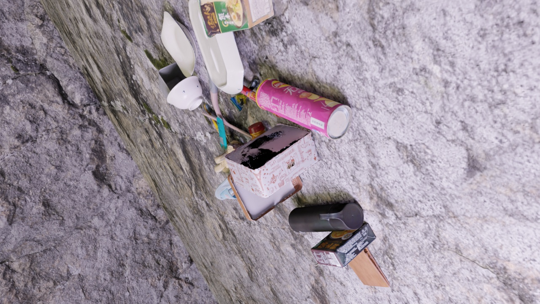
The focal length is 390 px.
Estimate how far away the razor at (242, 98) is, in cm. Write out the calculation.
Edge pixels: (233, 103), (259, 79)
Actual size across the view ≈ 9.1 cm
Apparent size = √((259 − 233)² + (103 − 79)²) = 35 px
Distance from the camera = focal length × actual size ÷ apparent size = 390 × 9.1 ÷ 35 = 101.4 cm
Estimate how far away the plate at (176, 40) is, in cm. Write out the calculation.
Edge pixels: (165, 11), (189, 76)
Actual size across the view ≈ 20.0 cm
Apparent size = √((189 − 165)² + (76 − 11)²) = 69 px
Distance from the camera = focal length × actual size ÷ apparent size = 390 × 20.0 ÷ 69 = 113.0 cm
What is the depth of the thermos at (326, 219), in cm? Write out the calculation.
Edge pixels: (288, 220), (363, 215)
Actual size across the view ≈ 18.4 cm
Apparent size = √((363 − 288)² + (220 − 215)²) = 75 px
Distance from the camera = focal length × actual size ÷ apparent size = 390 × 18.4 ÷ 75 = 95.7 cm
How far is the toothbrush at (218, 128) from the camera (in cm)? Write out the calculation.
Edge pixels: (206, 103), (226, 149)
Actual size across the view ≈ 16.2 cm
Apparent size = √((226 − 206)² + (149 − 103)²) = 50 px
Distance from the camera = focal length × actual size ÷ apparent size = 390 × 16.2 ÷ 50 = 126.4 cm
